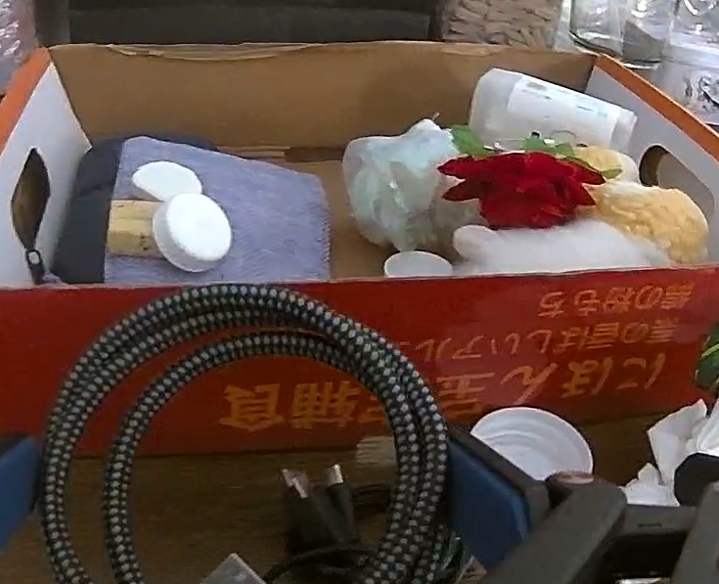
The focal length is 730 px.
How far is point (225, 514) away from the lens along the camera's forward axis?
21.3 centimetres

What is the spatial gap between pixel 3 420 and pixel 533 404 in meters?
0.17

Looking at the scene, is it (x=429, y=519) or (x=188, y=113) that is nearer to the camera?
(x=429, y=519)

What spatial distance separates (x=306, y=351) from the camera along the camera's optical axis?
0.15 metres

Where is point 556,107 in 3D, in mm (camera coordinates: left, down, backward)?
(-101, -91, -351)

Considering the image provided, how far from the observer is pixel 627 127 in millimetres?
342

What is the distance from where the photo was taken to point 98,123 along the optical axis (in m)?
0.38

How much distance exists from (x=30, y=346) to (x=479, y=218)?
174 millimetres

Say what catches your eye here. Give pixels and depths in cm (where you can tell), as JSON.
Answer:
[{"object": "red flower", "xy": [518, 185], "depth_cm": 27.7}, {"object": "coiled braided cable", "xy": [245, 439]}, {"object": "red cardboard box", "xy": [440, 351], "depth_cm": 21.7}, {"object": "purple towel", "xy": [245, 214]}, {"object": "plush toy", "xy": [636, 214], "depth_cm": 27.6}]

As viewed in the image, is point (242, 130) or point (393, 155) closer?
point (393, 155)

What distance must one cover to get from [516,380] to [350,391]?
0.181 feet

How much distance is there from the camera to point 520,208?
0.28m

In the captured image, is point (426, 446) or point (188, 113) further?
point (188, 113)

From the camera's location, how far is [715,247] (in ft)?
1.04

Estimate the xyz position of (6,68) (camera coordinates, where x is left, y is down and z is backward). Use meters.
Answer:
(0.256, -0.165, -0.474)

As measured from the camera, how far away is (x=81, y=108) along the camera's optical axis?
372 millimetres

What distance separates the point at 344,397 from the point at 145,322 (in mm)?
94

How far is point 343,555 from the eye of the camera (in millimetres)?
190
